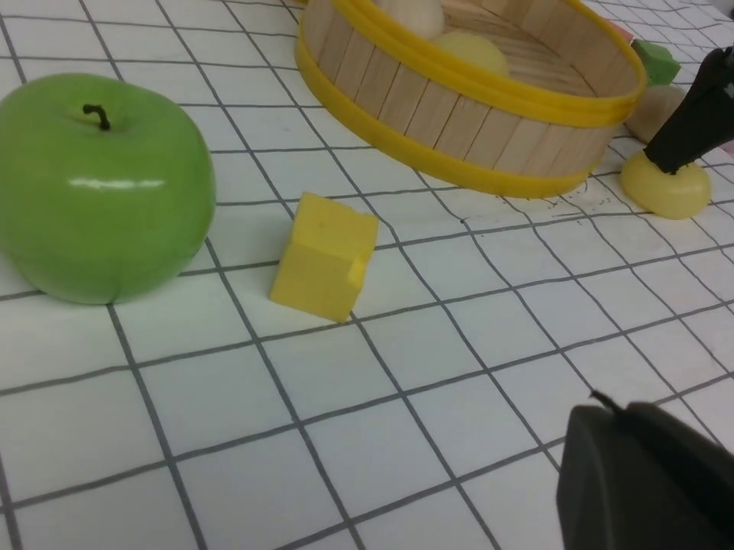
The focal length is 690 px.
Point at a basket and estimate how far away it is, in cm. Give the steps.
Position in the image: (507, 136)
Edges: (318, 98), (638, 98)
Span in pixels = 638 - 318 = 320 px
Real span ≈ 18.4 cm
Distance = focal length * real span / span in pixels = 690 * 18.4 / 320 = 39.7 cm
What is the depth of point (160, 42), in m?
0.39
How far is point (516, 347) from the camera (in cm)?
31.3
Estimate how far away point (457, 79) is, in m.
0.35
